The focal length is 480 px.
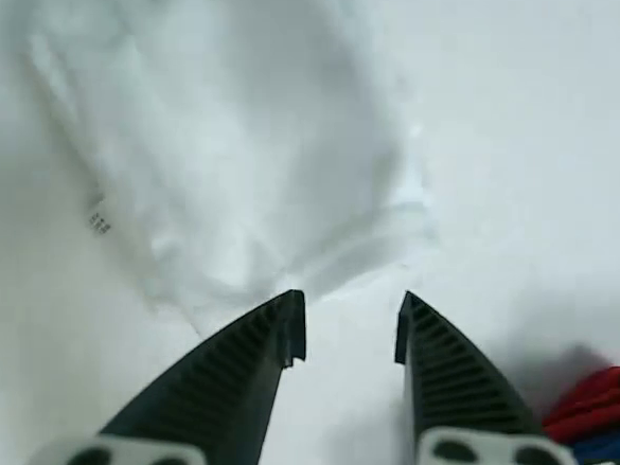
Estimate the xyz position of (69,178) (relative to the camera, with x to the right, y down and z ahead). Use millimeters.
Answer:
(-104, -23, 213)

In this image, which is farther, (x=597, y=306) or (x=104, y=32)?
(x=597, y=306)

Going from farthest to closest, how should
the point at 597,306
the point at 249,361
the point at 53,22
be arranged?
the point at 597,306
the point at 53,22
the point at 249,361

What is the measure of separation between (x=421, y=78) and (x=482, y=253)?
9.1 cm

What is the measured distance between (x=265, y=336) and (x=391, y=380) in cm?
15.2

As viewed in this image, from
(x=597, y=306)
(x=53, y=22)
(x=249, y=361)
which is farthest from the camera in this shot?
(x=597, y=306)

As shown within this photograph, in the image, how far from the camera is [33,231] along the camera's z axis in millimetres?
217

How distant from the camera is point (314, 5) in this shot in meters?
0.205

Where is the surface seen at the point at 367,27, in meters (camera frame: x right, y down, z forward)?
(0.025, -0.089, 0.209)

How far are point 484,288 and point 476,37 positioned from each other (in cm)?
12.0

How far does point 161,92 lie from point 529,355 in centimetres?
22.3

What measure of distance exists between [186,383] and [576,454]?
0.681 feet

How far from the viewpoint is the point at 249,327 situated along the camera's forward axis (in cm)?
11.6

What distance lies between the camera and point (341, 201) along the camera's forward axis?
0.225 metres

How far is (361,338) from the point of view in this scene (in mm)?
240

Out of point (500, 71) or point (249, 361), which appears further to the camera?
point (500, 71)

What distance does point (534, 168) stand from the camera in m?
0.230

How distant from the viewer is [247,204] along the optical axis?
0.727ft

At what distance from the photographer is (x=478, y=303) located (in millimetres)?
242

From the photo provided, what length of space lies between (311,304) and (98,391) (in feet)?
0.361

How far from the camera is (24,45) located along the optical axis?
0.200 meters

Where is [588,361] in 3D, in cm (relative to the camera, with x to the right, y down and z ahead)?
(15.2, 7.0, 25.4)
